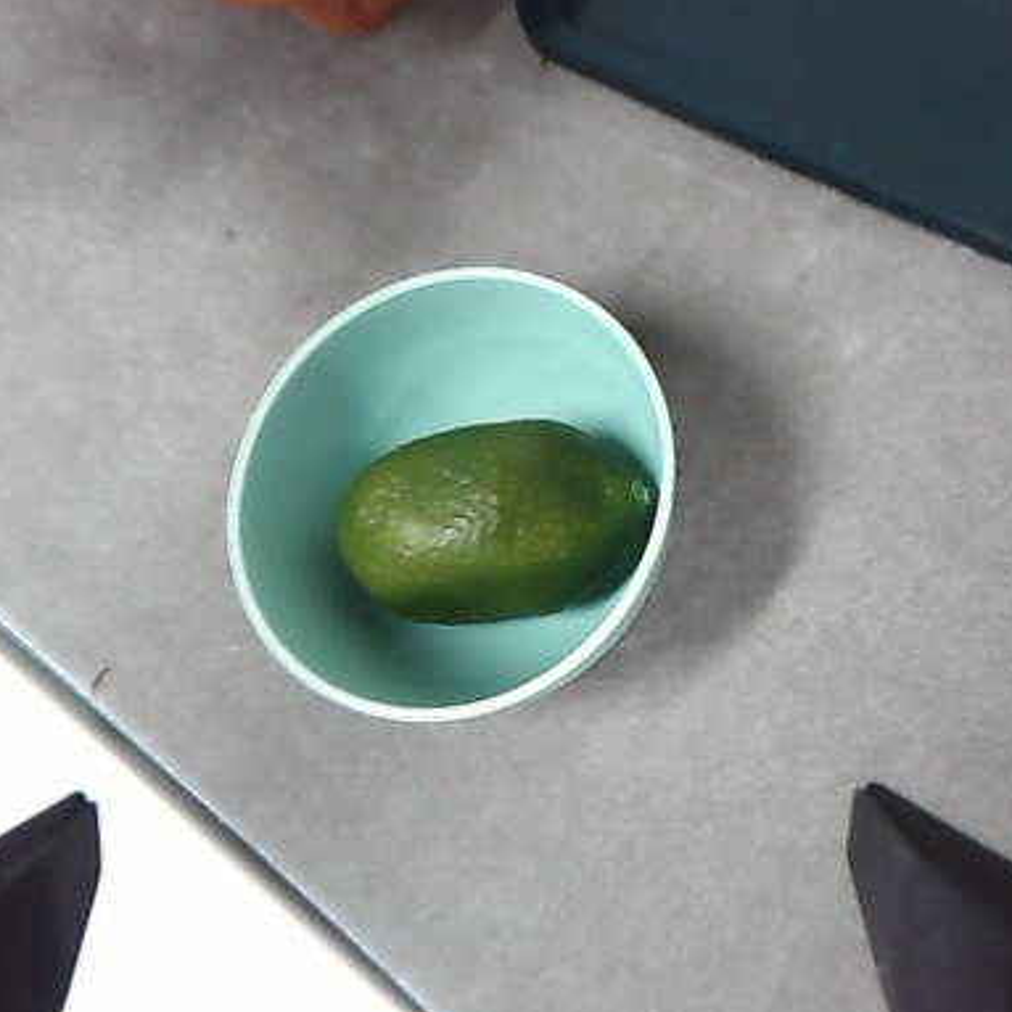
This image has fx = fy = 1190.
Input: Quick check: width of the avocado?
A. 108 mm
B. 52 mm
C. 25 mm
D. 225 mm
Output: B
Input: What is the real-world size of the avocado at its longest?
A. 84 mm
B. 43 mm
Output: A
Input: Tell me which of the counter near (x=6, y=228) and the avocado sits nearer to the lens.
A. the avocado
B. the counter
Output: A
